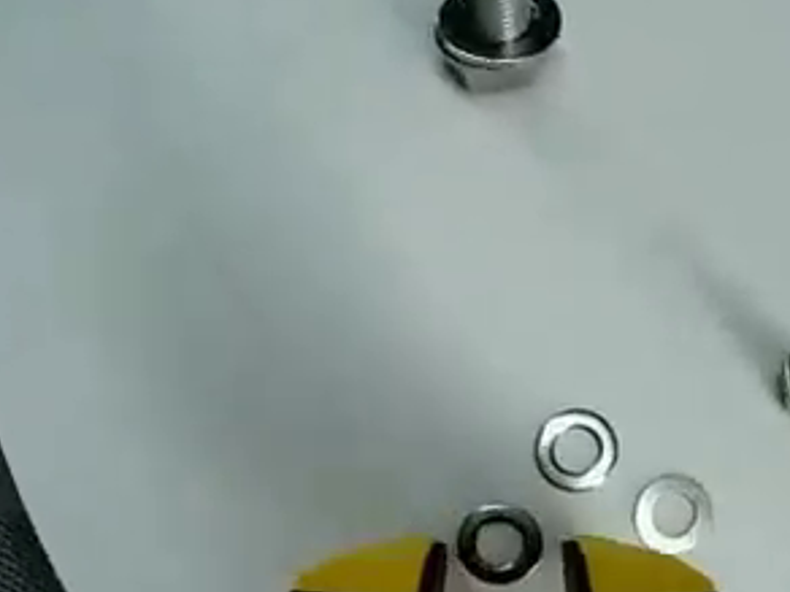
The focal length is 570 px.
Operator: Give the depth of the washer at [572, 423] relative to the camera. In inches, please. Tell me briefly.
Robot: The camera sees the washer at [572, 423] at a depth of 5.2 inches.
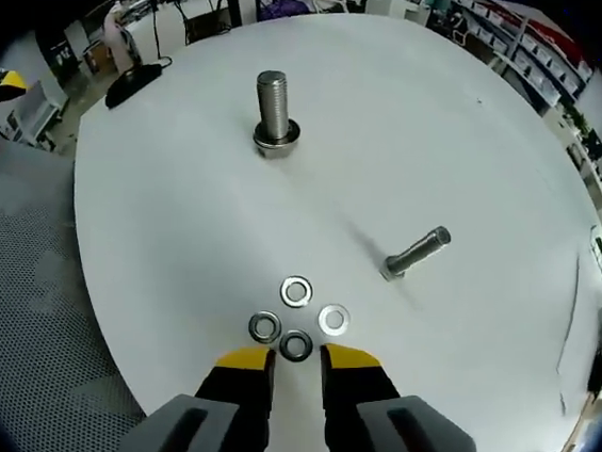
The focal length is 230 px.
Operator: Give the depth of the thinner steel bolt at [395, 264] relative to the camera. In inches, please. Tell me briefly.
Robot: The camera sees the thinner steel bolt at [395, 264] at a depth of 4.9 inches.
